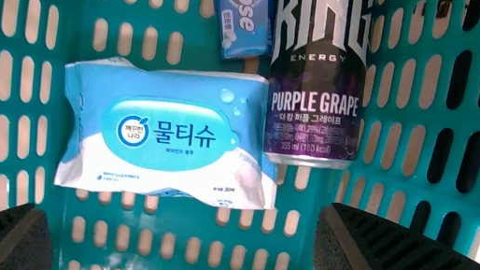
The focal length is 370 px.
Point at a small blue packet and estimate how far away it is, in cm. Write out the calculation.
Location: (243, 10)
Edge pixels: (216, 11), (271, 11)
Size in the image = 271 − 216 = 55 px
Physical size ≈ 3.4 cm
Distance from the camera = focal length × physical size / size in the image = 370 × 3.4 / 55 = 22.9 cm
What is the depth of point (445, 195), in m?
0.153
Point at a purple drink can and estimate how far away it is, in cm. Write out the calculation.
Location: (318, 76)
Edge pixels: (271, 57), (365, 67)
Size in the image = √((365 − 271)² + (67 − 57)²) = 95 px
Physical size ≈ 5.3 cm
Distance from the camera = focal length × physical size / size in the image = 370 × 5.3 / 95 = 20.6 cm
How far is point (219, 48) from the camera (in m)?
0.237
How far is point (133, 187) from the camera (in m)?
0.228
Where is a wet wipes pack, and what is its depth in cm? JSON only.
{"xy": [166, 136], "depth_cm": 22.4}
